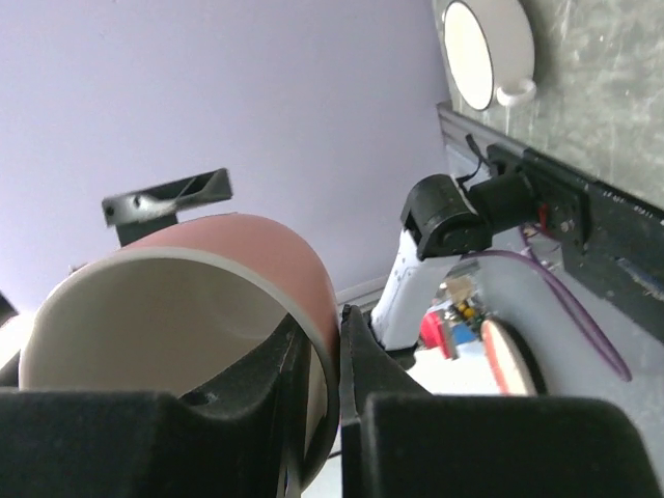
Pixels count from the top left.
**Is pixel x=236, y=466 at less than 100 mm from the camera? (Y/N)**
Y

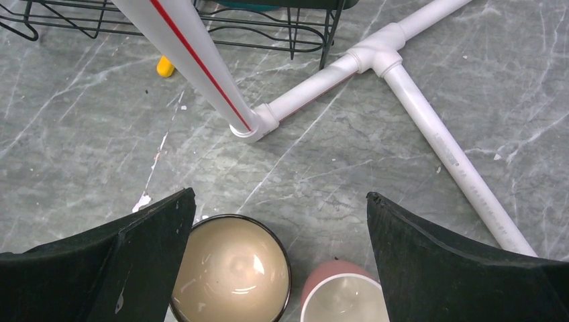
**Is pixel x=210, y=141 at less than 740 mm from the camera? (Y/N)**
Y

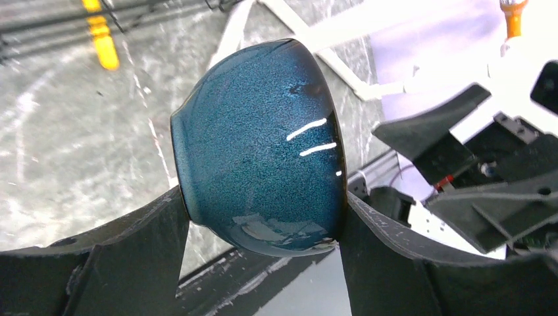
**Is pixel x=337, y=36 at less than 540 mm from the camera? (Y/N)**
Y

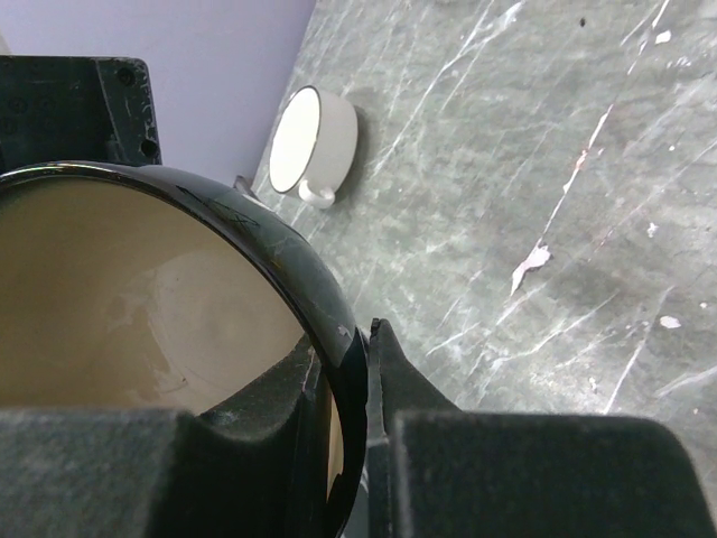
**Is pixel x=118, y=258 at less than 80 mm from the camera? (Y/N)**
N

